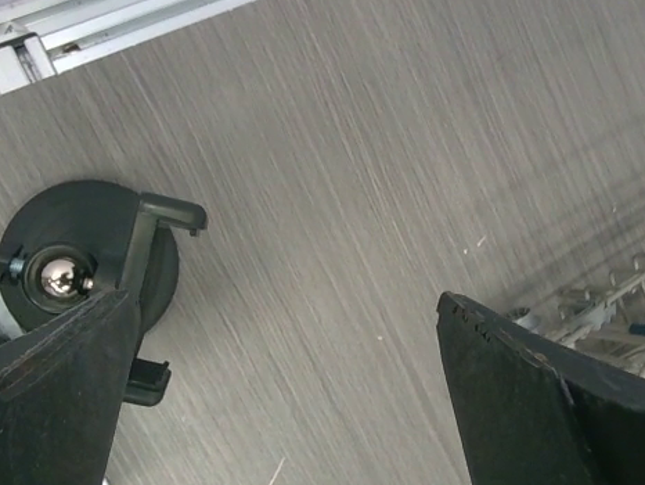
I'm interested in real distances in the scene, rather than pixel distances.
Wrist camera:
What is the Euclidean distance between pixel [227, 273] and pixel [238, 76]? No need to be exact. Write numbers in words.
Fourteen centimetres.

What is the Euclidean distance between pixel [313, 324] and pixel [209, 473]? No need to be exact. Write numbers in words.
Thirteen centimetres.

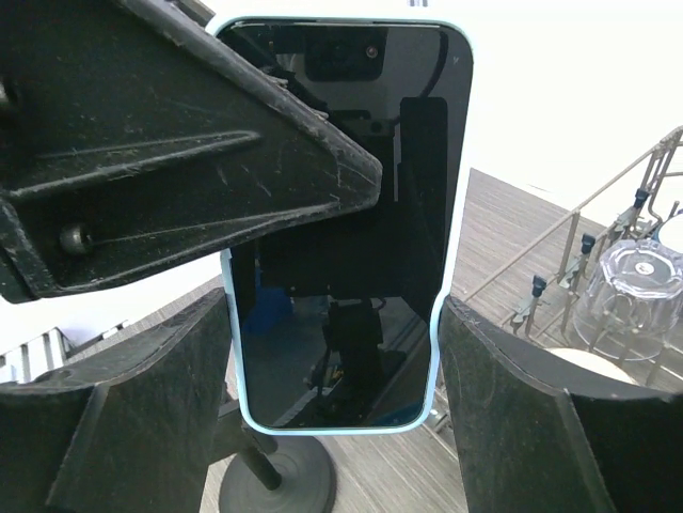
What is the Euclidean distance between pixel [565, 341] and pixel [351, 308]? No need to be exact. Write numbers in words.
Forty centimetres.

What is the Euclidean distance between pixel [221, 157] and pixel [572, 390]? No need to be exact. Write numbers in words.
Eight centimetres.

